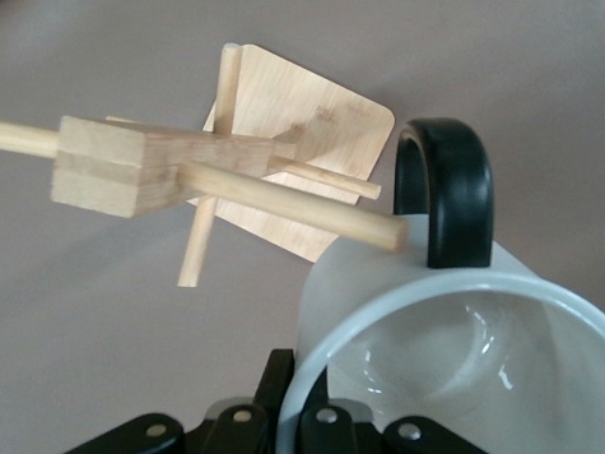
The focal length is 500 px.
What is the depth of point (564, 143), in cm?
45.6
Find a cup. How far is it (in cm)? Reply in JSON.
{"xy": [443, 330], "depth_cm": 18.6}
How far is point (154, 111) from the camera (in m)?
0.477
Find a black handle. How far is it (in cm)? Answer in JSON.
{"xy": [443, 183], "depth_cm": 11.7}
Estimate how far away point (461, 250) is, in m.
0.117
